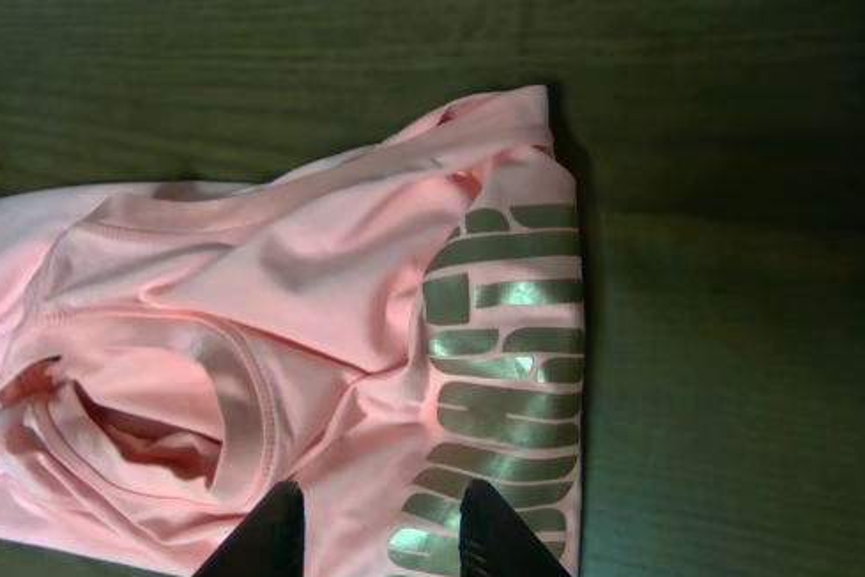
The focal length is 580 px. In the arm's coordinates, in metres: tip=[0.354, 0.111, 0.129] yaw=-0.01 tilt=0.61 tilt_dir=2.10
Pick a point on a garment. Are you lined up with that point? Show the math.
Garment: pixel (310, 328)
Where the gripper would land if it went straight down: (492, 443)
Error right in the image ≈ -0.069 m
Error up in the image ≈ 0.041 m
Image right, in the arm's axes = (cos(yaw), sin(yaw)) = (cos(-0.01), sin(-0.01)) = (1.000, -0.010)
Image up, in the arm's axes = (-sin(yaw), cos(yaw)) = (0.010, 1.000)
Move = error right × image right + error up × image up = -0.069 × (1.000, -0.010) + 0.041 × (0.010, 1.000) = (-0.069, 0.042) m
Goal = tip + move = (0.354, 0.111) + (-0.069, 0.042) = (0.285, 0.153) m
Distance to move = √((-0.069)² + 0.042²) = 0.081 m
Lined up (within 0.02 m)? 0.081 ≥ 0.02, so no
